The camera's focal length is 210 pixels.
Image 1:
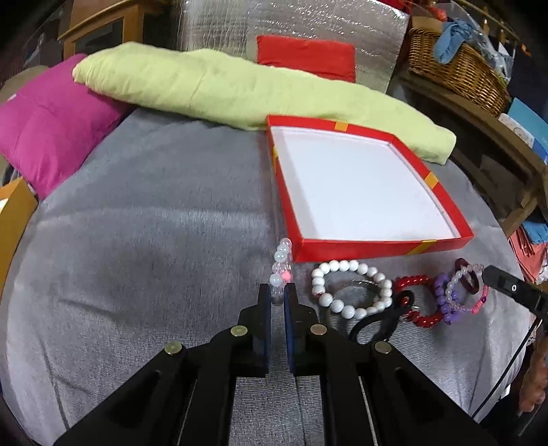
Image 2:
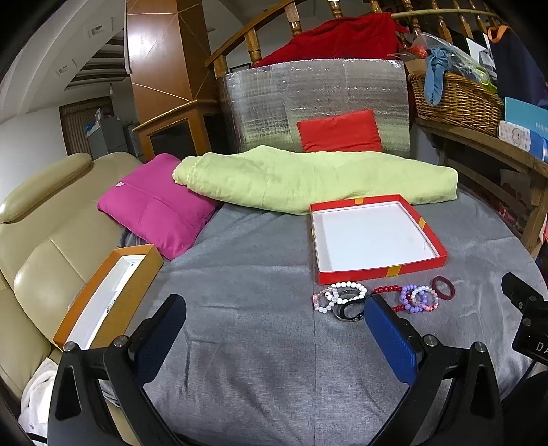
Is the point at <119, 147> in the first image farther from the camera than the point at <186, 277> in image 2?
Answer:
No
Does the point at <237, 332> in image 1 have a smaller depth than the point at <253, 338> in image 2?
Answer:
Yes
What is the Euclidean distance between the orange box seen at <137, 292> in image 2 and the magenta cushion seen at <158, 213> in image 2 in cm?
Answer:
About 23.6 centimetres
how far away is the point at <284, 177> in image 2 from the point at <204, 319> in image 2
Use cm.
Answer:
About 44.0 centimetres
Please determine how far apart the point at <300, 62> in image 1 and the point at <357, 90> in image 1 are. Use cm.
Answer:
About 41.1 centimetres
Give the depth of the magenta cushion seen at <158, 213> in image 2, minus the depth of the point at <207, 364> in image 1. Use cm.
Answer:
47.6 centimetres
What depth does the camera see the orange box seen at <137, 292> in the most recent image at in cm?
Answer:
About 40.0 centimetres
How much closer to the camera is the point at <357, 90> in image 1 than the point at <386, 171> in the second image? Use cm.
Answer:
18.3 centimetres
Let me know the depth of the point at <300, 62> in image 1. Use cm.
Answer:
About 61.1 centimetres
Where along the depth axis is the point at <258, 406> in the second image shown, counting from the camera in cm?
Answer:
About 20.5 centimetres
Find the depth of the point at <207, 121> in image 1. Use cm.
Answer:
About 32.4 centimetres
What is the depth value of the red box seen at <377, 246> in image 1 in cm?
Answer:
About 16.5 centimetres
